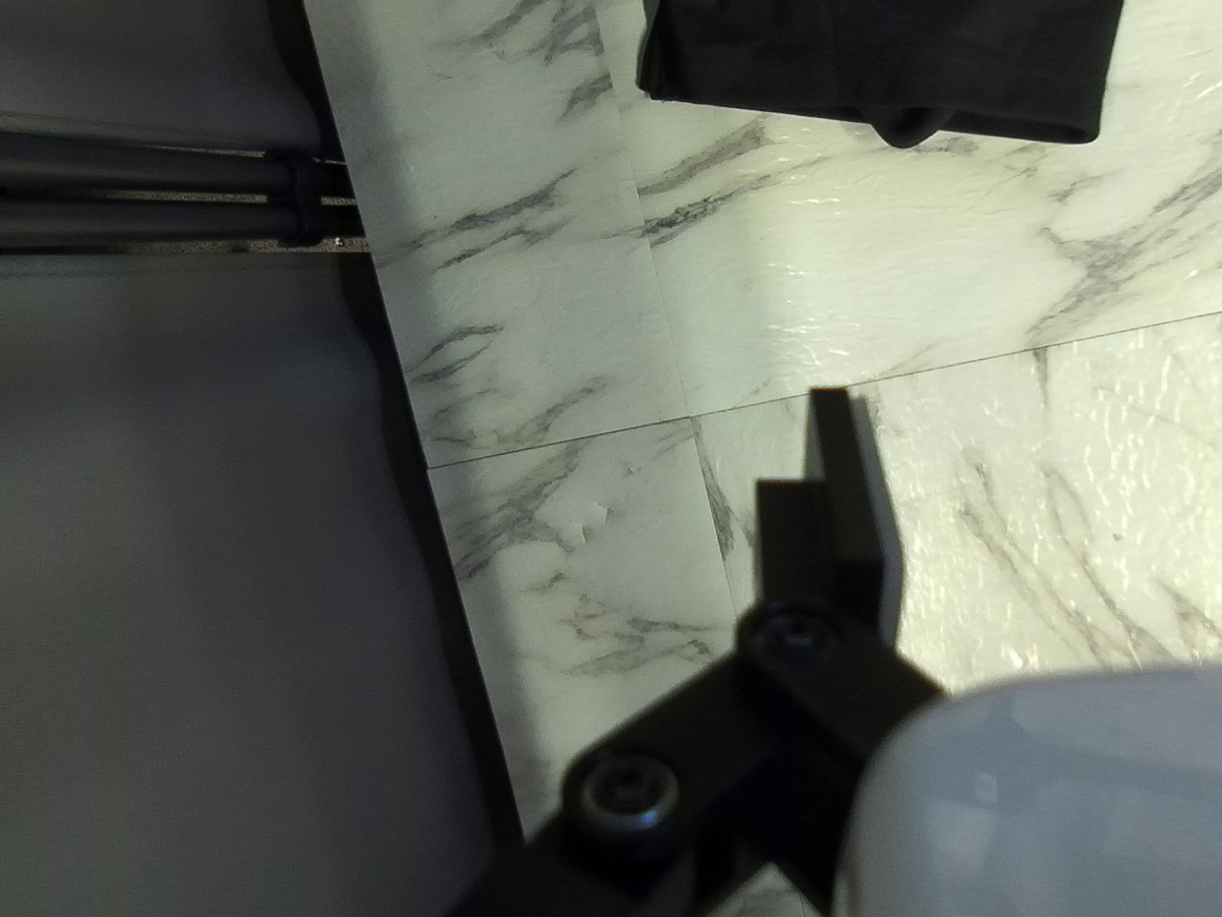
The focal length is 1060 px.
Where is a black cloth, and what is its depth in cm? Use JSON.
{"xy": [900, 6], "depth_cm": 47.1}
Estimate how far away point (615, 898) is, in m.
0.087
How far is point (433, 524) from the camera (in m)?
0.600
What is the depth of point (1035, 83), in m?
0.465
